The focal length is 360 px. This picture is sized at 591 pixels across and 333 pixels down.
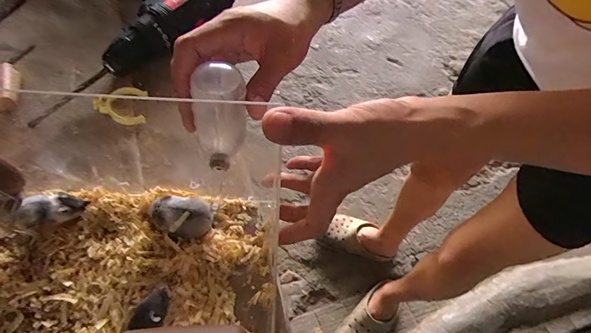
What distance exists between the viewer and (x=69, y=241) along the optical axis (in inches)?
12.25

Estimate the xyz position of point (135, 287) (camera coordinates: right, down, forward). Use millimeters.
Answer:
(-130, 99, 295)

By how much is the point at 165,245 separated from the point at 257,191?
96 millimetres

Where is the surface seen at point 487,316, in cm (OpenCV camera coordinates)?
(54.7, 42.7, 103.1)

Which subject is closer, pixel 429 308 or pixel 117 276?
pixel 117 276

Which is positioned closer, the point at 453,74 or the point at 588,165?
the point at 588,165

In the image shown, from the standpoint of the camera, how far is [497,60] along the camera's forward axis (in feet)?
1.576

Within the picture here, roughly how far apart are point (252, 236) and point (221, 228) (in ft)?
0.098

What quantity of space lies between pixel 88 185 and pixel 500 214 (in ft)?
1.810

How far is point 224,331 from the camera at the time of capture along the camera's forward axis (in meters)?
0.221

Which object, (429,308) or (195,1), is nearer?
(195,1)

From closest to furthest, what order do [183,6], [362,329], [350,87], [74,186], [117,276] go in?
1. [117,276]
2. [74,186]
3. [183,6]
4. [362,329]
5. [350,87]

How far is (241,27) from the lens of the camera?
0.279m

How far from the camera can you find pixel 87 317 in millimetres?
288

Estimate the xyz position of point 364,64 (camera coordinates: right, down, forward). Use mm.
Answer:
(283, -419, 1491)

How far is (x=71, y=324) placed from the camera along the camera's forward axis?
285 mm

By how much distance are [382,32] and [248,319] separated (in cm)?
154.1

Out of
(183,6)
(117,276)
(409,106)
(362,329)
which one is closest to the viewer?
(409,106)

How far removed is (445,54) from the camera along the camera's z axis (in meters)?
1.554

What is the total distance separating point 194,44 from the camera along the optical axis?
263 mm

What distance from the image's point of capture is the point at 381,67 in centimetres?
150.8

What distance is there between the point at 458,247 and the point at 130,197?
20.01 inches

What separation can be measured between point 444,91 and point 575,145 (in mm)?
1276
